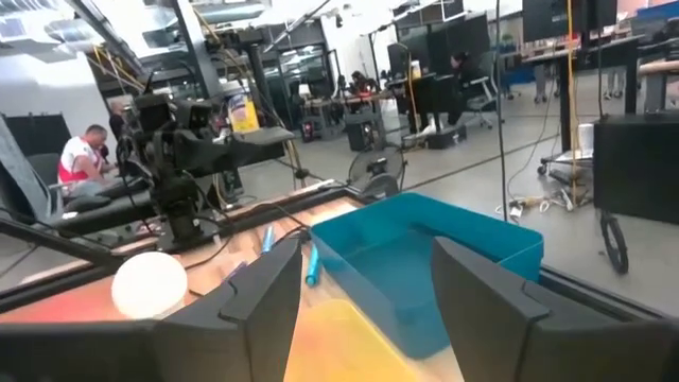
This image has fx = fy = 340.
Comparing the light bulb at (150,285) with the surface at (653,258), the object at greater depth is the surface at (653,258).
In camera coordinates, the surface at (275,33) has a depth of 5.37 m.
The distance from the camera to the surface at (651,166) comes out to 1.85 m.
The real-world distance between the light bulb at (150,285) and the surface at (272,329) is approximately 0.26 m.
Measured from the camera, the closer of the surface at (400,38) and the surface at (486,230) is the surface at (486,230).
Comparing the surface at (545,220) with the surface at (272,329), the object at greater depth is the surface at (545,220).
